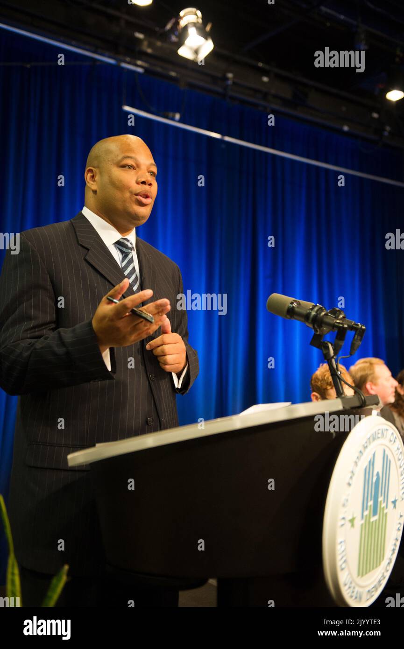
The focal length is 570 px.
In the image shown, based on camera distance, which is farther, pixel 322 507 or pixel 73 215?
pixel 73 215

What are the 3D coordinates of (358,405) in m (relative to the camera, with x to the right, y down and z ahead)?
(0.31, 0.16, 1.11)

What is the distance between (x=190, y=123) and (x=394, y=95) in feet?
6.26

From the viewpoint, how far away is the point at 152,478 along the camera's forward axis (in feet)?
3.26

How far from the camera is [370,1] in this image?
4879 millimetres

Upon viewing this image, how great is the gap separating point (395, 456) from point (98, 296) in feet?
2.89

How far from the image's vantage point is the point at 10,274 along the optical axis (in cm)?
157

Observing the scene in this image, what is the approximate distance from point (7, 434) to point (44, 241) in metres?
2.96

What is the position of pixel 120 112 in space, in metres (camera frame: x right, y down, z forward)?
(-0.72, -1.86, 4.96)

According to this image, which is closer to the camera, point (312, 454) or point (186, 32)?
point (312, 454)

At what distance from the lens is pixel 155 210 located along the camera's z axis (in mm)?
5148

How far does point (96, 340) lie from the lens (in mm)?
1250

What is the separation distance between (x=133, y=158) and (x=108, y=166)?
9 cm

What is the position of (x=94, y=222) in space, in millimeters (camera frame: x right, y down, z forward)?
(-333, -315, 1759)

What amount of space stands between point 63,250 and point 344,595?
112cm

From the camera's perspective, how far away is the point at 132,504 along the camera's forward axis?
1.02m

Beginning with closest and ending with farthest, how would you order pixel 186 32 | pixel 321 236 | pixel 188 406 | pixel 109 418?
pixel 109 418, pixel 186 32, pixel 188 406, pixel 321 236

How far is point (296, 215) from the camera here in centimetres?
608

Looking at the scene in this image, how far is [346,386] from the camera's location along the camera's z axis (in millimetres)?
3527

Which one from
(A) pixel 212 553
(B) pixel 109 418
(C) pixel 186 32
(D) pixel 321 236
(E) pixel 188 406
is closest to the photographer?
(A) pixel 212 553

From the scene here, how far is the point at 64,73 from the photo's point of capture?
15.4ft

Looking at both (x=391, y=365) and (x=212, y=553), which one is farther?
(x=391, y=365)

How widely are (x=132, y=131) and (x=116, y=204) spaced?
3557mm
